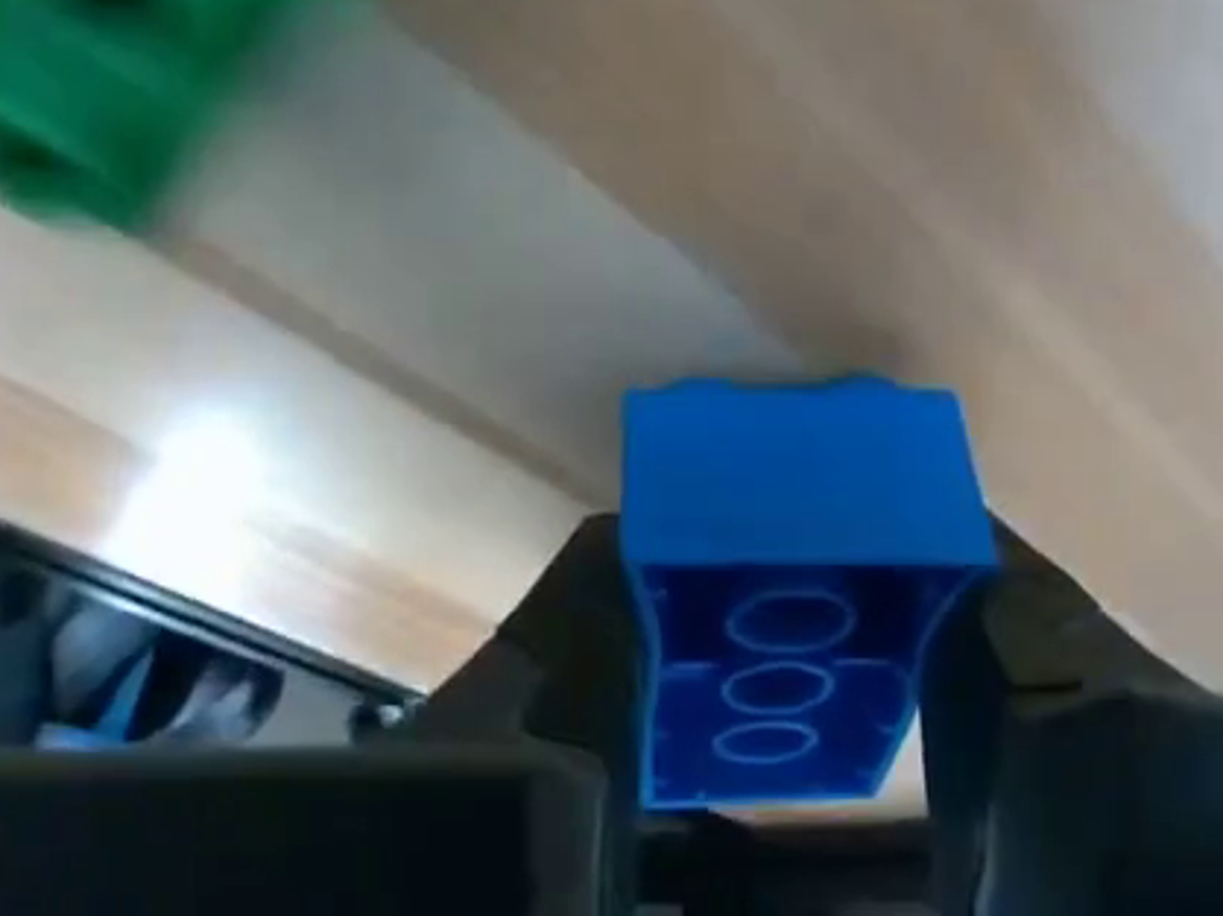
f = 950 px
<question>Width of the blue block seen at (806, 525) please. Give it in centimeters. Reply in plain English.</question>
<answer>Maybe 3.0 cm.</answer>
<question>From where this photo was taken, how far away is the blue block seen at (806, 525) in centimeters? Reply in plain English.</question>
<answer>Roughly 8.4 cm from the viewpoint.</answer>
